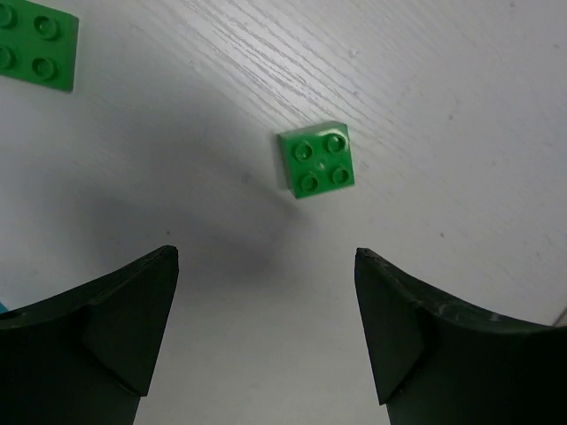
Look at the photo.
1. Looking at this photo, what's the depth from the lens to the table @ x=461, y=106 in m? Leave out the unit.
0.194
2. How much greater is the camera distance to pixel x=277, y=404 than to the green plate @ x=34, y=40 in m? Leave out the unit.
0.101
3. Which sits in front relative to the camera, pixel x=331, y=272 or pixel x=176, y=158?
pixel x=176, y=158
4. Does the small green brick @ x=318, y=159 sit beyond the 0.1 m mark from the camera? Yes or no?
Yes
